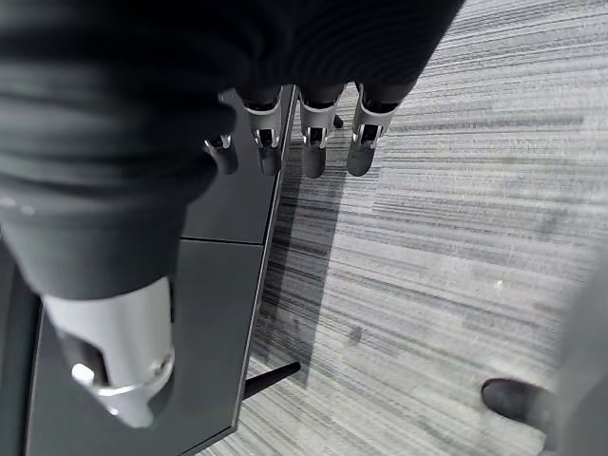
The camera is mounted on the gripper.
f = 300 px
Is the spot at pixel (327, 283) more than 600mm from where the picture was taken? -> yes
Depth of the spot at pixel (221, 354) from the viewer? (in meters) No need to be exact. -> 0.57m
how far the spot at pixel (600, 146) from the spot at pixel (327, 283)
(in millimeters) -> 554mm
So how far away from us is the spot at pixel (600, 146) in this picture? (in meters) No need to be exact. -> 0.45m
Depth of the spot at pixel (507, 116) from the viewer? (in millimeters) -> 532mm
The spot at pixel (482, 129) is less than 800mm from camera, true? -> yes
